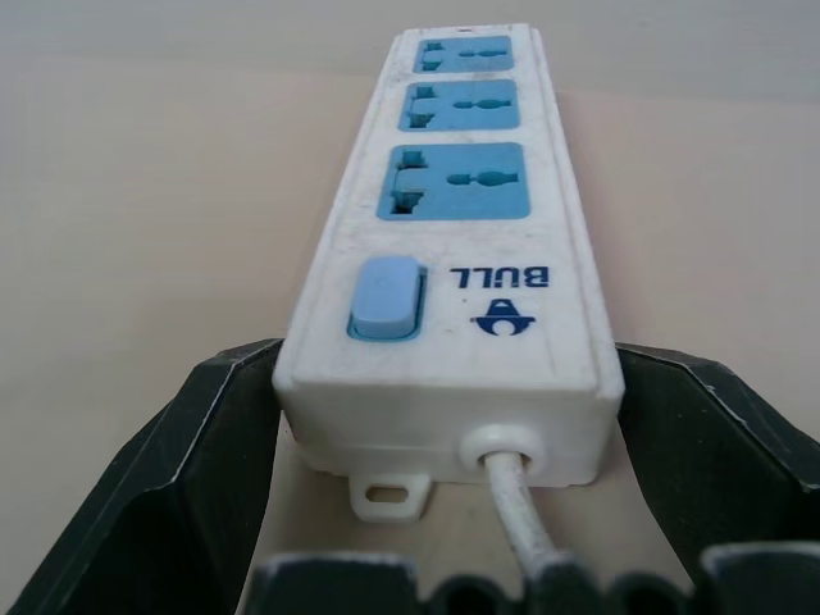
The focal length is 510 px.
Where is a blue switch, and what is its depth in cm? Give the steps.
Location: (386, 313)
Opposite edges: (354, 295), (419, 301)
Size in the image = √((419 - 354)² + (301 - 295)²) = 65 px
Real size ≈ 1.1 cm
Distance = focal length × real size / size in the image = 510 × 1.1 / 65 = 8.6 cm
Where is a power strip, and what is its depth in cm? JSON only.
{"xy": [449, 342], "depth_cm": 8.4}
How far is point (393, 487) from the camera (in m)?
0.097
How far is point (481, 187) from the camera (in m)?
0.116
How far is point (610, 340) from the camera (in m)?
0.083
